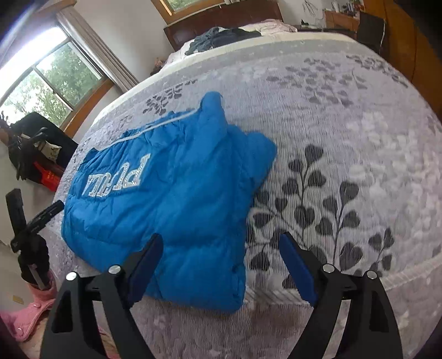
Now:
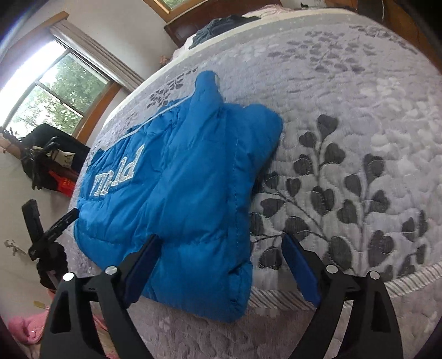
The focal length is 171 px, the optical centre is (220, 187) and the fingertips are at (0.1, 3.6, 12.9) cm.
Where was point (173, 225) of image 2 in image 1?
[186, 232]
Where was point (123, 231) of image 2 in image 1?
[131, 235]
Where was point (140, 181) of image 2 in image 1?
[147, 189]
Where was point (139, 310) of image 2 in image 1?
[135, 309]
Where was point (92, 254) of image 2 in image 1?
[90, 254]
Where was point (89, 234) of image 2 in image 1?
[88, 235]
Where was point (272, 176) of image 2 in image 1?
[263, 194]
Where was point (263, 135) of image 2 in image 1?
[262, 161]
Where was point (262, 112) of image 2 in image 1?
[261, 140]
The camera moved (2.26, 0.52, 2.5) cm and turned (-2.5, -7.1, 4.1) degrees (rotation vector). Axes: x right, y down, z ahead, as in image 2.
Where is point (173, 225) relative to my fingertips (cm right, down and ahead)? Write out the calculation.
In image 1: (186, 232)
Lens distortion: small
With the camera's turn undone = (186, 232) rotated by (2.5, 7.1, -4.1) degrees = (211, 225)
Parallax in x = 211 − 173 = 38 px
Pixels from centre = 211 − 220 = -9 px
Depth = (focal length × move right − pixels from centre × move ahead) / parallax = (171 × 2.26 − (-9) × 2.5) / 38 = (386.46 − (-22.5)) / 38 = 408.96 / 38 = 10.8 cm
Right of the camera ≈ -3.1 cm
Down from the camera ≈ 2.5 cm
Offset = (right, down, depth) − fingertips = (-3.1, 2.5, 10.8) − (0.1, 3.6, 12.9) = (-3.2, -1.1, -2.1) cm
If I closed now, would that point be between the fingertips? maybe
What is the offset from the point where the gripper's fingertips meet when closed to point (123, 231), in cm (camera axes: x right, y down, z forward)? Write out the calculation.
In image 1: (131, 235)
Lens distortion: too large to triangulate
Depth by eye ≈ 14.1 cm
Right of the camera ≈ -9.4 cm
Down from the camera ≈ 4.3 cm
Offset = (right, down, depth) − fingertips = (-9.4, 4.3, 14.1) − (0.1, 3.6, 12.9) = (-9.5, 0.7, 1.2) cm
If I closed now, would that point be between the fingertips? no
